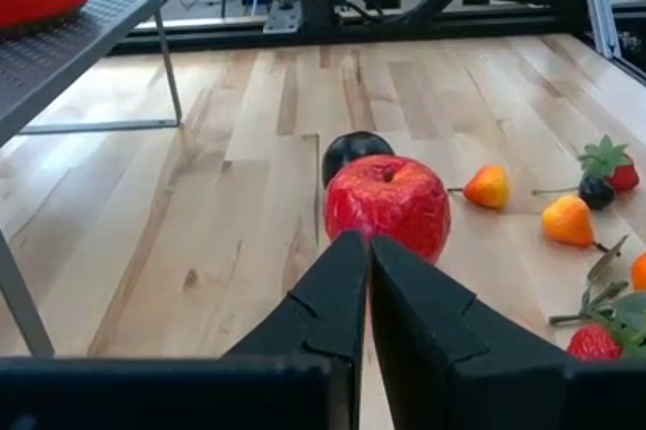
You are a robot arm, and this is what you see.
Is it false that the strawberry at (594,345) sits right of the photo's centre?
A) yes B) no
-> B
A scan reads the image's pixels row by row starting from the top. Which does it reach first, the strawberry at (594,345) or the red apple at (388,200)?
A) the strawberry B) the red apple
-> B
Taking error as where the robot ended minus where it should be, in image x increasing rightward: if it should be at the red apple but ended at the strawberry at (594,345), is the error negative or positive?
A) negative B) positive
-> B
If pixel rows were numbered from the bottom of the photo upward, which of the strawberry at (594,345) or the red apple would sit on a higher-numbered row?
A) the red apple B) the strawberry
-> A
